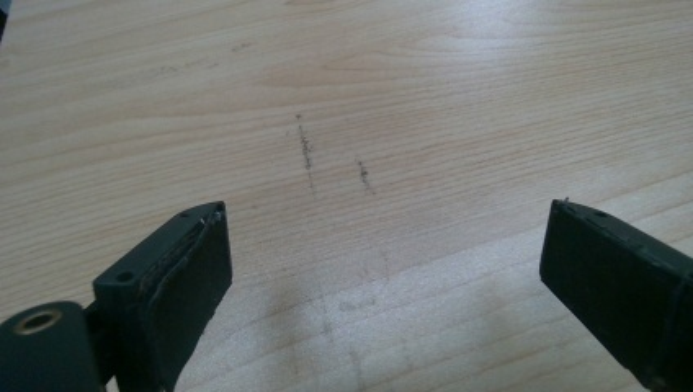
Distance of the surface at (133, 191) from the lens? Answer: 0.149 metres
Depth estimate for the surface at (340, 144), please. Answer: 0.151 metres
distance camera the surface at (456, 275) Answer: 0.122 metres
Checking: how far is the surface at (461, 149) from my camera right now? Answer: 0.145 metres
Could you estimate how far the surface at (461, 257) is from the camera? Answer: 0.125 metres
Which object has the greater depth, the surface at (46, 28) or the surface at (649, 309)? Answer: the surface at (46, 28)
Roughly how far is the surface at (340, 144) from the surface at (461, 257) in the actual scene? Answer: 0.066 metres
